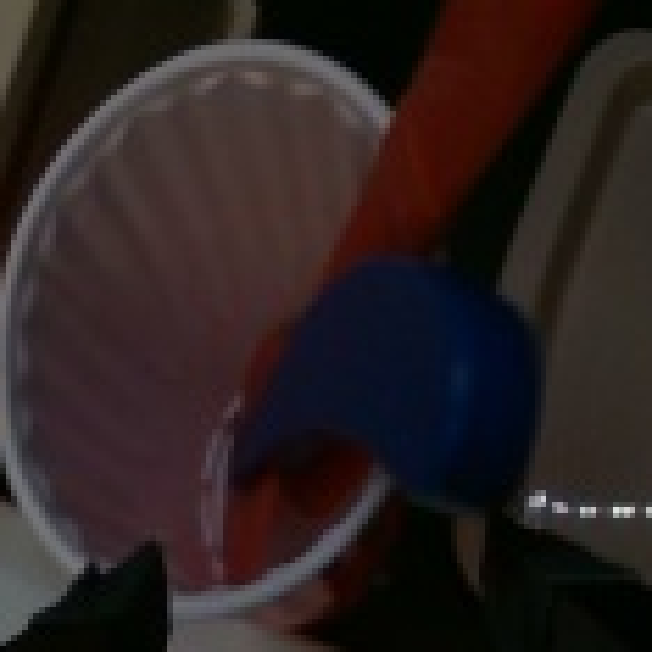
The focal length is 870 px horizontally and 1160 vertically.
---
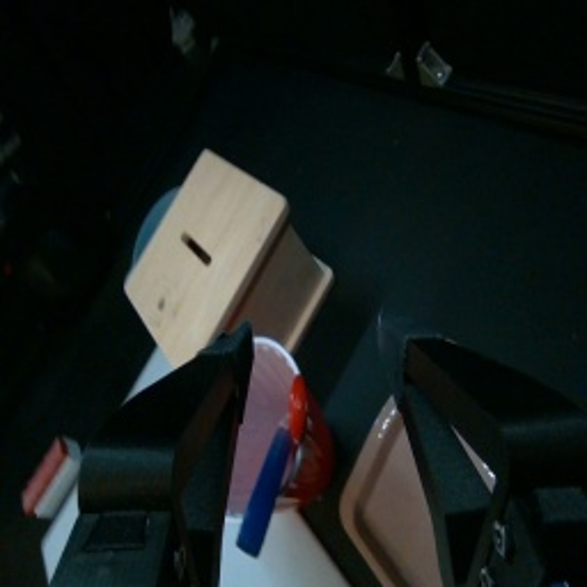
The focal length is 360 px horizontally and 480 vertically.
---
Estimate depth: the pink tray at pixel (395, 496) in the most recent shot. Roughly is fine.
292 millimetres
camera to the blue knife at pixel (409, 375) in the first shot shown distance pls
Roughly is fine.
133 millimetres
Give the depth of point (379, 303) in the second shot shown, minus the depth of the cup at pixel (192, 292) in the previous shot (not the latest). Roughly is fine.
115 millimetres
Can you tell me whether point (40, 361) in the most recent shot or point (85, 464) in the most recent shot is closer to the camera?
point (85, 464) in the most recent shot
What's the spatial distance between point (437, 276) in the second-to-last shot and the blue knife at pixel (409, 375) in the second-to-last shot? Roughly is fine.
12 millimetres
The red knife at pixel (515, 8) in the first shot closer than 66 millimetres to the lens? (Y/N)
N
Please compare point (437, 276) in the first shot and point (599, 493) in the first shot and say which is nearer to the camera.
point (437, 276) in the first shot
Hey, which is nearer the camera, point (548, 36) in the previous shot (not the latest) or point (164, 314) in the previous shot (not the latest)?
point (548, 36) in the previous shot (not the latest)
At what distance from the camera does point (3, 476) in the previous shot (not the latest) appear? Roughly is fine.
307 millimetres
